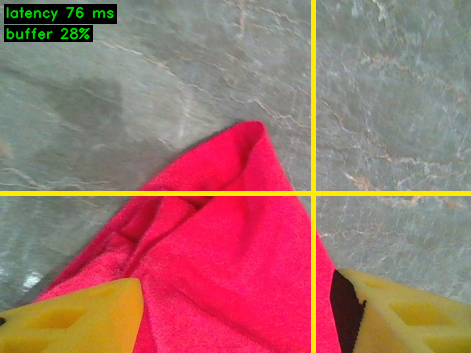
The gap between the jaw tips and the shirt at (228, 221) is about 8 centimetres.
